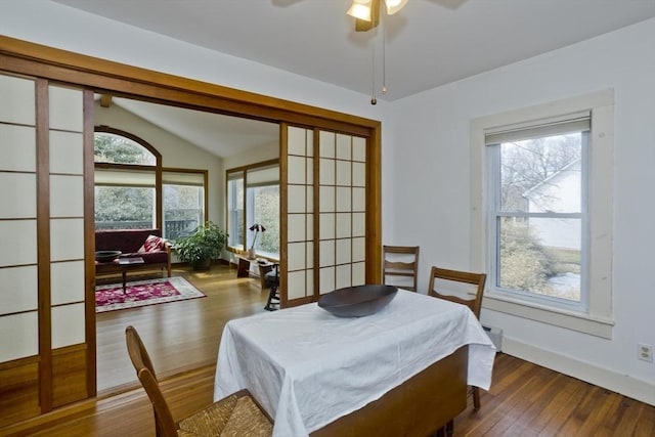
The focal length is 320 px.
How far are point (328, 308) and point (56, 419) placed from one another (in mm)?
1881

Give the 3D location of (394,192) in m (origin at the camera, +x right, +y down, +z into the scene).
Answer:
(0.81, -0.31, 3.82)

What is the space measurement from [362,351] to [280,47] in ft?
7.52

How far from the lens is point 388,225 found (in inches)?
149

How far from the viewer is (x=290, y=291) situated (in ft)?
10.3

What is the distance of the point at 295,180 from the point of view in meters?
3.15

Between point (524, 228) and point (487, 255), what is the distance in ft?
1.29

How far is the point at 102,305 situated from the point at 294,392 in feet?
14.4

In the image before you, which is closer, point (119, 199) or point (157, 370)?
point (157, 370)

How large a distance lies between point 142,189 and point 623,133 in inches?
302

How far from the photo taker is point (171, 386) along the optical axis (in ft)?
7.76

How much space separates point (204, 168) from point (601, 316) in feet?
24.7

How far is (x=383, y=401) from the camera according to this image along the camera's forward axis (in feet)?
4.41

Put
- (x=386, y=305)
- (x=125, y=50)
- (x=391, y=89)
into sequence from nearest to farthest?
(x=386, y=305) → (x=125, y=50) → (x=391, y=89)

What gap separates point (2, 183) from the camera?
6.11 feet

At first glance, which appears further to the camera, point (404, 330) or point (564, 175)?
point (564, 175)

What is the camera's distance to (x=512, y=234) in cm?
294

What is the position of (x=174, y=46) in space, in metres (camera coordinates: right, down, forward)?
(-1.13, -1.27, 2.35)

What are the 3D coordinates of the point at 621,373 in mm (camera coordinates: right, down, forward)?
(2074, 1089, 2244)

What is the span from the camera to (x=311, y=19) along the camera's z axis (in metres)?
2.13

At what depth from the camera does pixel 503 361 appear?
8.91ft

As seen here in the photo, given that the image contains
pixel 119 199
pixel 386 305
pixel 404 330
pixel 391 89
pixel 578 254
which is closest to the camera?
pixel 404 330
